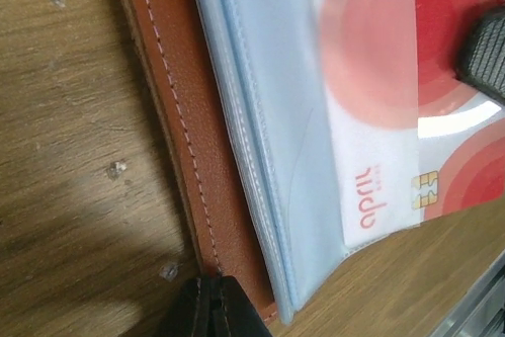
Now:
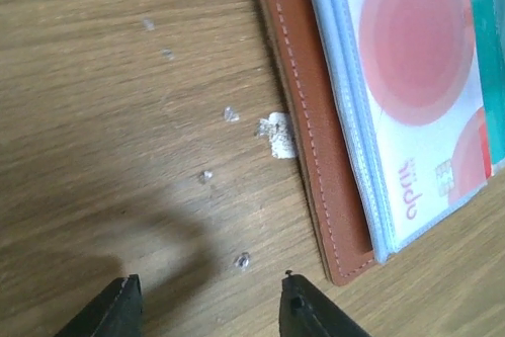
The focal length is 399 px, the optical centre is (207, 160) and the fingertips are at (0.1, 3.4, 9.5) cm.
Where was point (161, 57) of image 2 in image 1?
[46, 3]
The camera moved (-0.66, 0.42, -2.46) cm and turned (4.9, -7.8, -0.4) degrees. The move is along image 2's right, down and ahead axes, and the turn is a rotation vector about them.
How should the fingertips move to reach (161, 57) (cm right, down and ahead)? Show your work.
In image 1: (46, 3)
Lens distortion: small
With the camera's turn undone = (46, 3) rotated by (-4.9, 7.8, 0.4) degrees = (111, 46)
Parallax in x = 111 - 161 = -50 px
Pixels from centre = 111 - 207 = -96 px
Depth = (focal length · move right - pixels from centre · move ahead) / parallax = (399 · (-0.66) - (-96) · (-2.46)) / (-50) = (-263.34 - 236.16) / (-50) = -499.5 / (-50) = 10.0 cm
Right of the camera = (x - centre x) · depth / focal length = (161 - 207) · 10.0 / 399 = -1.2 cm
Down from the camera = (y - centre y) · depth / focal length = (57 - 160) · 10.0 / 399 = -2.6 cm
Offset = (right, down, depth) - fingertips = (-1.2, -2.6, 10.0) - (0.1, 3.4, 9.5) = (-1.3, -6.0, 0.5) cm
Between the fingers? no
